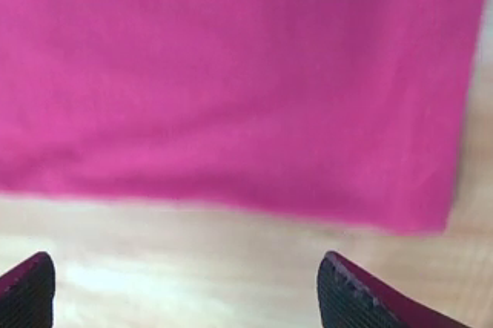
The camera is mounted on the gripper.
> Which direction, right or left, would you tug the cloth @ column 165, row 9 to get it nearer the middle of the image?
right
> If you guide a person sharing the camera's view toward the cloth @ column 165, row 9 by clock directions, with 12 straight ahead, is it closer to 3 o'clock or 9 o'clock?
9 o'clock
